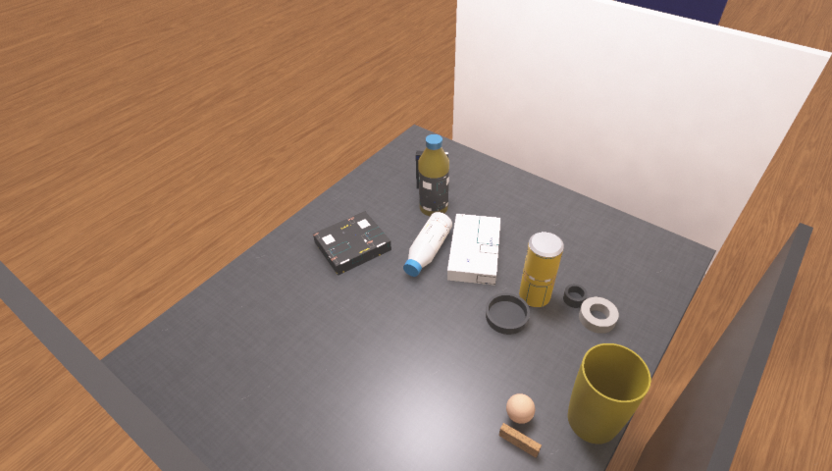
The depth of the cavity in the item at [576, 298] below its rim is 1.6 cm.
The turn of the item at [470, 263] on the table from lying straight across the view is 81°.
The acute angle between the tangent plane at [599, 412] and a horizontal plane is 89°.
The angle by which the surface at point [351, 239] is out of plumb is 90°.
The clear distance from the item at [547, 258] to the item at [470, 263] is 4.3 cm.
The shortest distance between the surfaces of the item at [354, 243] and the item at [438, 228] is 4.1 cm.
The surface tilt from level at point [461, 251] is 0°.
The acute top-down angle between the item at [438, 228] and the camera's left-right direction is 65°.
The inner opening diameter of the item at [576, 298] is 2.7 cm.
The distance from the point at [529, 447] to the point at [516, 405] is 5.5 cm.
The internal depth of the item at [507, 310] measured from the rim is 1.5 cm.
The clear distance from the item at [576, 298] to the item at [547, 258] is 2.1 cm.
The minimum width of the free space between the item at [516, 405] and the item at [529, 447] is 1.3 cm.
